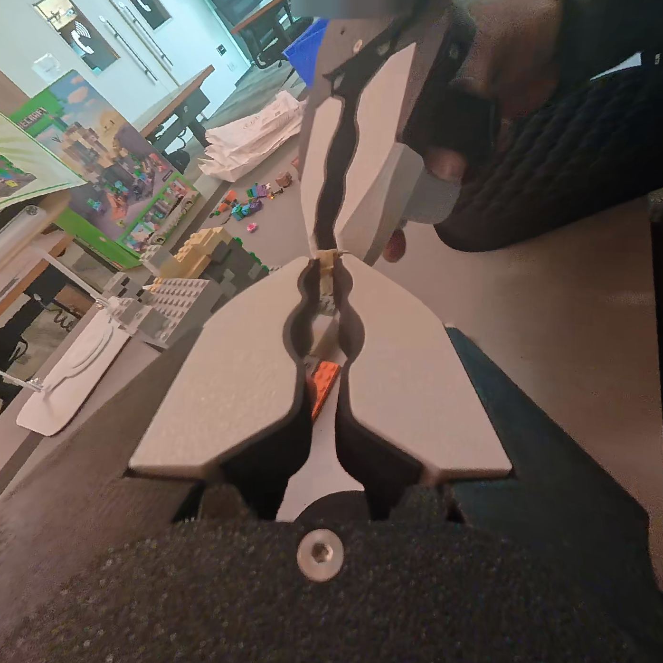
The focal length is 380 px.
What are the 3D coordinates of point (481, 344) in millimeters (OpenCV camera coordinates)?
(88, 5, 229)

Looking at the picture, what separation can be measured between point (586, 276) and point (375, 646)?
0.759 feet

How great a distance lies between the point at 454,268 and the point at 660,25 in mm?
161

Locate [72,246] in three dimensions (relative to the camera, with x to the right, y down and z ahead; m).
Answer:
(-2.737, -0.937, 3.921)

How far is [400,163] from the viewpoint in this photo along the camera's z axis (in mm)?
133

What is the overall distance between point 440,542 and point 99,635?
4.1 centimetres

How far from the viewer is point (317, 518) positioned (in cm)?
20.9

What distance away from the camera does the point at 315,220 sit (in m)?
0.156

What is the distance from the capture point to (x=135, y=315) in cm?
24.4

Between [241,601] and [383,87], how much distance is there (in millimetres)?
161

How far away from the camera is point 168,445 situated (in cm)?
6.8

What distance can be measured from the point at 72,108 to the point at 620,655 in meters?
0.776

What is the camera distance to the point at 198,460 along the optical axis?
2.61 inches

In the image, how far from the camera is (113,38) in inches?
168.59

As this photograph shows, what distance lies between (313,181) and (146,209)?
1.927 ft

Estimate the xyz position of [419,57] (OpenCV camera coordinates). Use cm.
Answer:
(3.2, -10.0, 12.8)

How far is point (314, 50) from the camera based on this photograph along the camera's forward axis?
593mm

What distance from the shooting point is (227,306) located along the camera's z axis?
0.100 m
